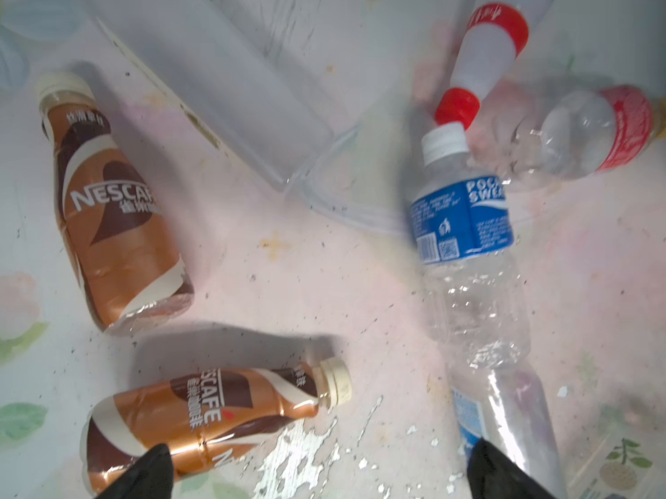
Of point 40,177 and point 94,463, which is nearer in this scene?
point 94,463

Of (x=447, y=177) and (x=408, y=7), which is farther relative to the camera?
(x=408, y=7)

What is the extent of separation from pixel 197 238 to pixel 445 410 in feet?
0.80

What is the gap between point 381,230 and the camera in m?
0.26

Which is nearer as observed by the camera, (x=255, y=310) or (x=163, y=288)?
(x=163, y=288)

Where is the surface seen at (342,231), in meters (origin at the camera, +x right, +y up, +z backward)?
(0.007, 0.012, -0.251)

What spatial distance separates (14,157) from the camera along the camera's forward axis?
8.39 inches

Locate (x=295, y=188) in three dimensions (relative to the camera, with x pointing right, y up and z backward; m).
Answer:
(-0.031, 0.044, -0.247)

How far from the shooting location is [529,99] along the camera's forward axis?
0.966 ft

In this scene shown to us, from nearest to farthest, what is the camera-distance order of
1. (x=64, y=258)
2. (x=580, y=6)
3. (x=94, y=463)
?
1. (x=94, y=463)
2. (x=64, y=258)
3. (x=580, y=6)

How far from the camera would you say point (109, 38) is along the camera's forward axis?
232 mm

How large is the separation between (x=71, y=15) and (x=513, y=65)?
1.182 ft

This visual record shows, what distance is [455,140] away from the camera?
0.23 m

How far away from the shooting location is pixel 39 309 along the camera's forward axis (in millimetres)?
206

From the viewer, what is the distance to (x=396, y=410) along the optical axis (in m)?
0.25

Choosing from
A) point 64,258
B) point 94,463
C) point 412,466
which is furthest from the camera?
point 412,466

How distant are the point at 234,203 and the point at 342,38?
0.518 feet

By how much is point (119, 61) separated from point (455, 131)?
25.4 centimetres

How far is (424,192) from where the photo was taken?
23.0cm

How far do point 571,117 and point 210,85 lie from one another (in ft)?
0.91

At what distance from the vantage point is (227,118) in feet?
0.79

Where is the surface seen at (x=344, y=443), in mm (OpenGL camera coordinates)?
(9, -149, -237)

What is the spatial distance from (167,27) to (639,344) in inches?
19.15
